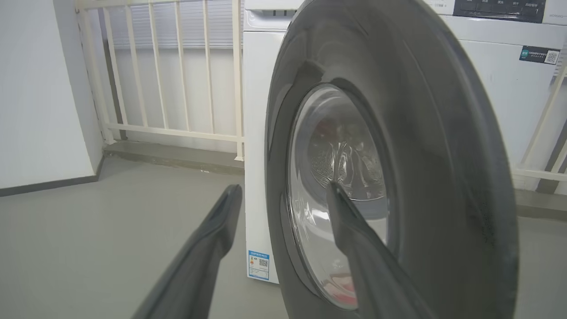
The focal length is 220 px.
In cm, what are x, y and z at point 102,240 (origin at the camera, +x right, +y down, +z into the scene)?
(-73.6, 34.9, 83.4)

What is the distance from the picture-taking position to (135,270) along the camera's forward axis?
0.712m

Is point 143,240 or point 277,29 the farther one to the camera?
point 143,240

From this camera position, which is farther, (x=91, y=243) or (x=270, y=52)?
(x=91, y=243)

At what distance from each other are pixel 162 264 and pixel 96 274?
219mm

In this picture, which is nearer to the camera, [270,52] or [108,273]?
[270,52]

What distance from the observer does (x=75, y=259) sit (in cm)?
73.5

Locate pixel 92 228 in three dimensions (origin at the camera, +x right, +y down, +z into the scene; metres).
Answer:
(-0.842, 0.324, 0.901)

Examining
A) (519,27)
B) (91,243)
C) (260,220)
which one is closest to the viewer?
(519,27)

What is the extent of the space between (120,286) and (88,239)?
341mm

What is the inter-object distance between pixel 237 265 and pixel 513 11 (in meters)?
0.958

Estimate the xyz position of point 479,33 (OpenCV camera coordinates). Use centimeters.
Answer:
(35.0, -22.0, 36.8)

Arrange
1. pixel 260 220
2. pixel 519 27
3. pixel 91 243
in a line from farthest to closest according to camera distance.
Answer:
1. pixel 91 243
2. pixel 260 220
3. pixel 519 27

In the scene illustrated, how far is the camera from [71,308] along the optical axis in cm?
56.8

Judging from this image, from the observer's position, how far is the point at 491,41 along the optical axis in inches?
14.48

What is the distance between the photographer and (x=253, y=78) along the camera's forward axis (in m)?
0.468

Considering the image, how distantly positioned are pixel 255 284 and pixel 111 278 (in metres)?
0.480

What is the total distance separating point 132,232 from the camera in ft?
2.926

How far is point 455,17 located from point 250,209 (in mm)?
603

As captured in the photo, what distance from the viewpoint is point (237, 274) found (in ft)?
2.369

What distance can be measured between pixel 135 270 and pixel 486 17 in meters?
1.143

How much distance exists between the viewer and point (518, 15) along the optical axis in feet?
1.142

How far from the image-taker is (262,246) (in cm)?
62.7
